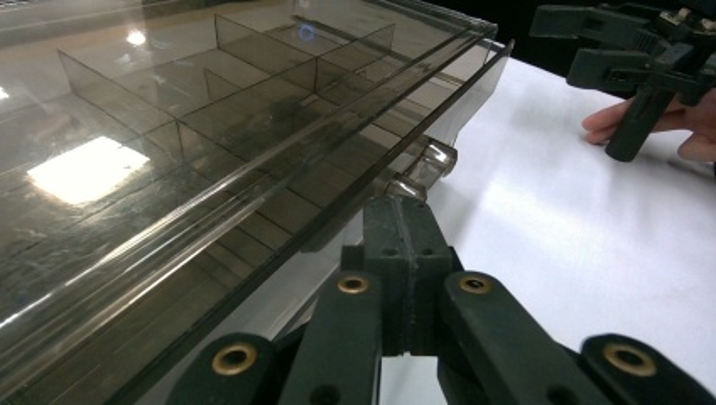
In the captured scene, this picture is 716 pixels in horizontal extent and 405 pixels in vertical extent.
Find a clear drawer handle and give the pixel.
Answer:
(419,171)

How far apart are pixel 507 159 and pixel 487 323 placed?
253 millimetres

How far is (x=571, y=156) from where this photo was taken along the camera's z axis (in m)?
0.308

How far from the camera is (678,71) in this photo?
0.224 meters

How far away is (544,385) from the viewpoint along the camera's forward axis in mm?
48

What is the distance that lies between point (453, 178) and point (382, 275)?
7.68 inches

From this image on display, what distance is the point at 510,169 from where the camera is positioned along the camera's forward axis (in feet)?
0.915

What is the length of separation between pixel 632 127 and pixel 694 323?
0.164 meters

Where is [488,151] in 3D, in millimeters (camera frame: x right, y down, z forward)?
(104, -41, 293)

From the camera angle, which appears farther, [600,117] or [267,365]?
[600,117]

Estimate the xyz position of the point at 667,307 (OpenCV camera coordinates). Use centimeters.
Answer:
(17.7, 6.0, 20.8)

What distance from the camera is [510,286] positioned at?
200 mm

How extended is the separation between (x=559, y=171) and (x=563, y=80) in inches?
7.74

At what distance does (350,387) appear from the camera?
1.93 inches

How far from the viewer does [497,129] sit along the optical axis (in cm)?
32.0

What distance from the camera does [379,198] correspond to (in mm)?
117

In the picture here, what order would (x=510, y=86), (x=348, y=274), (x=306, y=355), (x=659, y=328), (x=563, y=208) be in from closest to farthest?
(x=306, y=355), (x=348, y=274), (x=659, y=328), (x=563, y=208), (x=510, y=86)

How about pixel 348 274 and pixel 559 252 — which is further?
pixel 559 252
